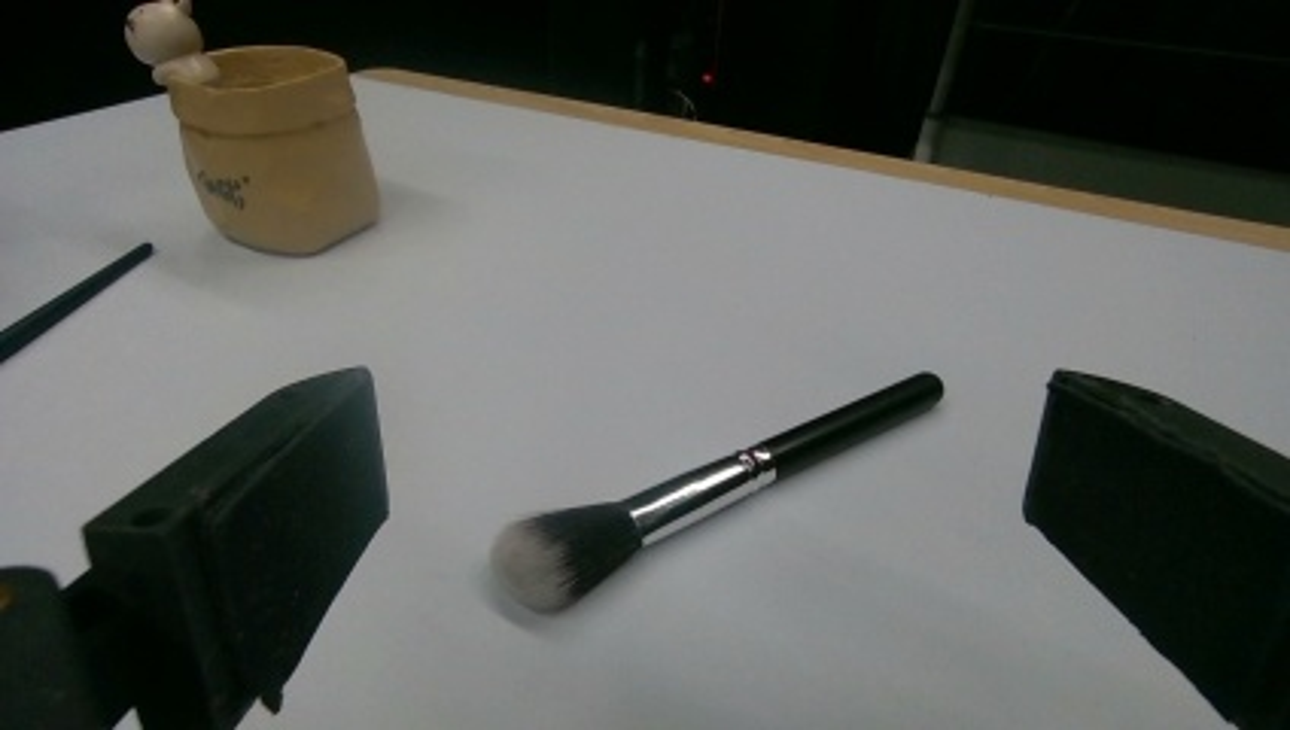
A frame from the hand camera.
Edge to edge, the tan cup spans 77 millimeters.
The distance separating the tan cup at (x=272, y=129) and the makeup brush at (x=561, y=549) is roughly 229 millimeters.
